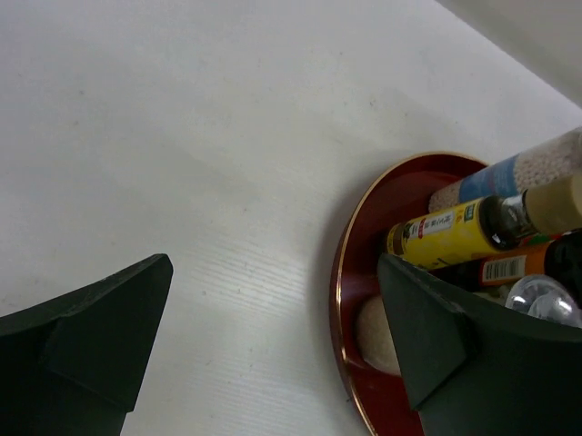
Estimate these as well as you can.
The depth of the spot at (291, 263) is 27.4 centimeters.
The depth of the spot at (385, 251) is 28.9 centimeters.
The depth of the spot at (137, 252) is 23.3 centimeters.
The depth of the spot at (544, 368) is 5.4 centimeters.
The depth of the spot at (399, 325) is 12.4 centimeters.
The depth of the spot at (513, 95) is 46.1 centimeters.
